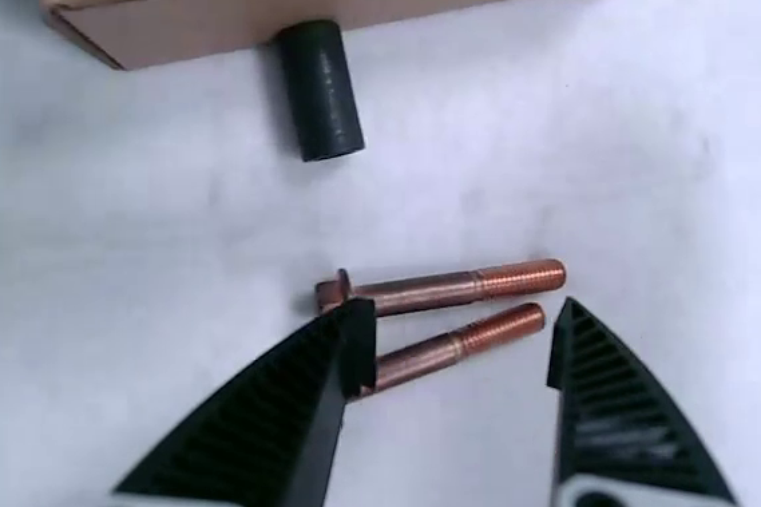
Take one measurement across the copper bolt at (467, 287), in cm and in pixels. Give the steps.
Physical size ≈ 7.2 cm
Endpoints: (316, 295), (563, 283)
Size in pixels = √((563 - 316)² + (295 - 283)²) = 247 px
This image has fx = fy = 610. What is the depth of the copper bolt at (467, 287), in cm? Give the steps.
Distance = focal length · physical size / size in pixels = 610 · 7.2 / 247 = 17.8 cm
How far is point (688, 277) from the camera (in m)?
0.188
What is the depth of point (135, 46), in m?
0.145
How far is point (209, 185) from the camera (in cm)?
16.5
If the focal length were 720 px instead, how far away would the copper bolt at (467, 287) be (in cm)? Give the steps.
Distance = focal length · physical size / size in pixels = 720 · 7.2 / 247 = 21.0 cm
